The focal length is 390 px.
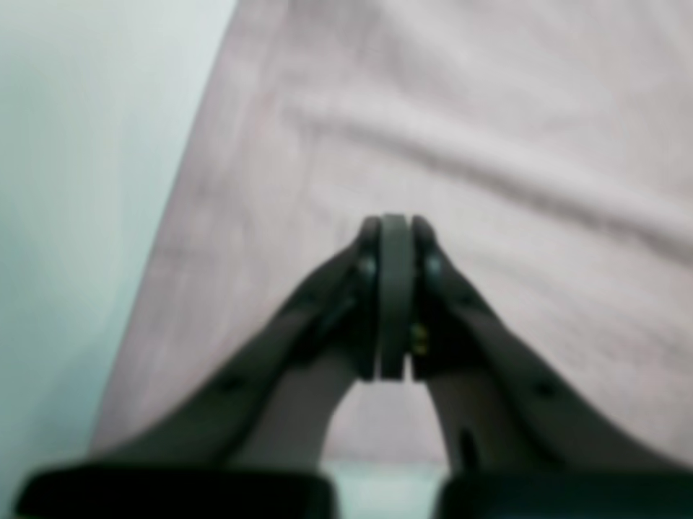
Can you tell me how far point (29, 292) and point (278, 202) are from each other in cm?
10.3

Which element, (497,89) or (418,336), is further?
(497,89)

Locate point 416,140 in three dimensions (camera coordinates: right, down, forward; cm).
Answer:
(3.5, -6.0, 19.5)

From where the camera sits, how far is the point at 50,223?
0.167 m

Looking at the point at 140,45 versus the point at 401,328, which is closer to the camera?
the point at 401,328

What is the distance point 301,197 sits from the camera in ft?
0.609

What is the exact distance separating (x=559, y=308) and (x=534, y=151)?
91mm

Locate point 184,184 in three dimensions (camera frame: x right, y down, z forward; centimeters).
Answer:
(-6.8, -3.2, 17.5)

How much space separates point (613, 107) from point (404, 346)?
8.54 inches

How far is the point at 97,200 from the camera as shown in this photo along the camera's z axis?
0.556ft

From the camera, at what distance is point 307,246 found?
18.7 centimetres

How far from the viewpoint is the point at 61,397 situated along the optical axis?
0.173 metres

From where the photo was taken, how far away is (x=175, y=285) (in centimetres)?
17.7

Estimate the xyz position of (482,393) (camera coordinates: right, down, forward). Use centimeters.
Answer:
(2.5, 2.4, 6.9)

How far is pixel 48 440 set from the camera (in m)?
0.173

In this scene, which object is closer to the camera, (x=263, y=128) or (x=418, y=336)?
(x=418, y=336)

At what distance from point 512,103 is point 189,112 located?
0.161 m

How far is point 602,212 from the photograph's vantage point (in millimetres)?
217

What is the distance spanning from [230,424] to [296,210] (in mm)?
136

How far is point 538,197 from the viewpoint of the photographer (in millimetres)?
209
